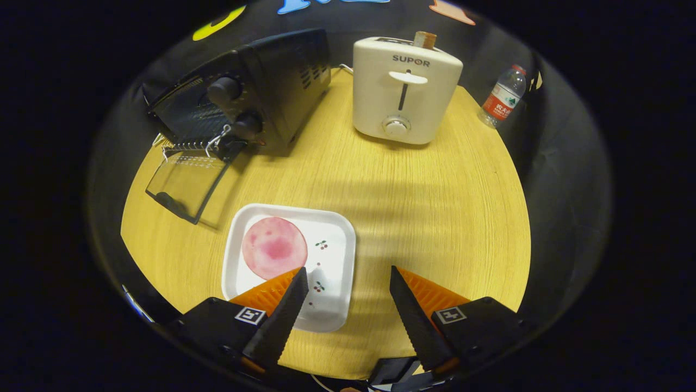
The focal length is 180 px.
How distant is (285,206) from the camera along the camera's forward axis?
0.577 ft

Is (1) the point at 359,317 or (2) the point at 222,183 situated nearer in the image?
(1) the point at 359,317

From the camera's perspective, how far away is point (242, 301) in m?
0.072

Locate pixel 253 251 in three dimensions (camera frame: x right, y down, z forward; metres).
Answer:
(-0.107, 0.066, 0.159)

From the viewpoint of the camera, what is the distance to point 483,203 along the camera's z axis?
0.180 m

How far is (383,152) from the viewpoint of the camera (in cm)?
22.6

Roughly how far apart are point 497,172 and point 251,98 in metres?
0.357

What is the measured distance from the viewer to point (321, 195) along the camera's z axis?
0.195 metres

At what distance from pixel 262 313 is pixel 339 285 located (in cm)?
9.4

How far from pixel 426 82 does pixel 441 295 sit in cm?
23.2

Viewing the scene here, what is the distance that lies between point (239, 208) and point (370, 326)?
8.45 inches

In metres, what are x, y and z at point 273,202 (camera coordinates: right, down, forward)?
(-0.094, 0.006, 0.191)

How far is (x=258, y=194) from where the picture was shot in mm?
199

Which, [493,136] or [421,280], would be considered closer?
[421,280]

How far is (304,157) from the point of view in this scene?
0.225 m

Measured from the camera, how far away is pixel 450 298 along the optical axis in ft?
0.260

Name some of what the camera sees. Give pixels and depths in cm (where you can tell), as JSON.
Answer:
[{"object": "white square plate", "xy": [337, 244], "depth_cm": 16.5}, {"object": "black toaster oven", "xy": [272, 82]}, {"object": "white pop-up toaster", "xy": [405, 89], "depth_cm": 16.2}, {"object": "water bottle", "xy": [503, 97]}, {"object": "wire rack", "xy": [190, 146]}, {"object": "round wooden table", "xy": [423, 207], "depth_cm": 18.3}]

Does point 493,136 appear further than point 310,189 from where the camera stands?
Yes
